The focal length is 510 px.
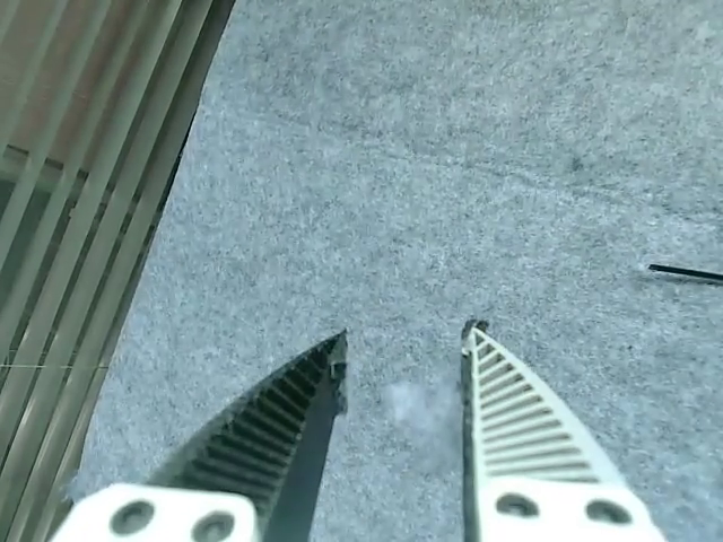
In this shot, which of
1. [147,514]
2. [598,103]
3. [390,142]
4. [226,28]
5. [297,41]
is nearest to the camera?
[147,514]

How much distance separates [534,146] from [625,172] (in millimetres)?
42

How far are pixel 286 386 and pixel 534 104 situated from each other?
200 mm

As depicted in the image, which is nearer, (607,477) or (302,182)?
(607,477)

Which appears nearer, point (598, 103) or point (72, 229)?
point (598, 103)

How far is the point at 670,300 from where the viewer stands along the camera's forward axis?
0.211 m

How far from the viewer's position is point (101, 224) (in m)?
0.364

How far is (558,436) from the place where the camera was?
91 millimetres

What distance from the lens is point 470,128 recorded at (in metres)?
0.263

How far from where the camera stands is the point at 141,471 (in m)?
0.339

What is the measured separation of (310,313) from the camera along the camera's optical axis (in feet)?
0.967

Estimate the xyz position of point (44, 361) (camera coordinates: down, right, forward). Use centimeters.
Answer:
(6.5, -22.8, 36.8)

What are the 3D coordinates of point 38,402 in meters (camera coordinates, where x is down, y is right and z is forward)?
(0.096, -0.235, 0.372)

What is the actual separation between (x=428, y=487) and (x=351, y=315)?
0.311 feet

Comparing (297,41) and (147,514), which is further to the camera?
(297,41)

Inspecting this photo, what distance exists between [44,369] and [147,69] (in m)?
0.226

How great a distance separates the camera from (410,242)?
0.270 metres

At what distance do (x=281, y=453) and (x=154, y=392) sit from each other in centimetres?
28.5

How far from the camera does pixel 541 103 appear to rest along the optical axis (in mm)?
247

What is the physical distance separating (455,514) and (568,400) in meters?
0.076

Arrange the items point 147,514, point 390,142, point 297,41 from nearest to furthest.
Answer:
1. point 147,514
2. point 390,142
3. point 297,41

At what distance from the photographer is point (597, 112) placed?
235mm

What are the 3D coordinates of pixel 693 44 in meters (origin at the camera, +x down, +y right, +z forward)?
(-0.098, 0.143, 0.219)
